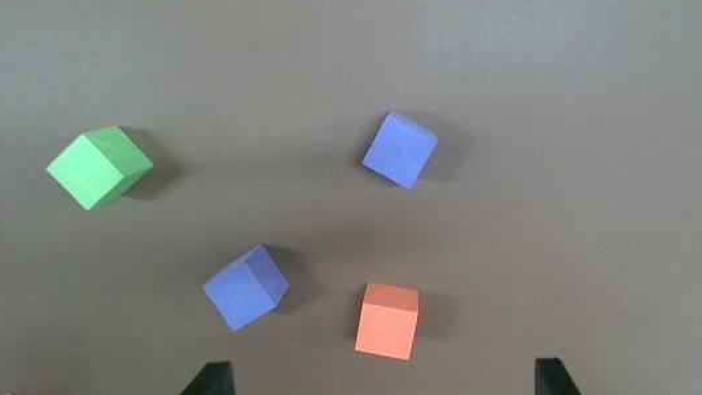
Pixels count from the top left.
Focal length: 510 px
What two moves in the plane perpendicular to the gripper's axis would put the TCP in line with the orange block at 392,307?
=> 0.6 inches left and 5.0 inches down
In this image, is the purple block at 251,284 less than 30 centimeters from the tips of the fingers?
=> no
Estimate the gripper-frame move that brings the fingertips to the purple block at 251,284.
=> 6.6 inches left, 3.8 inches down and 14.8 inches forward
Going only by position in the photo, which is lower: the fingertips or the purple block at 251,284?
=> the fingertips
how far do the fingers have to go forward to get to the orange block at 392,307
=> 15.5 inches
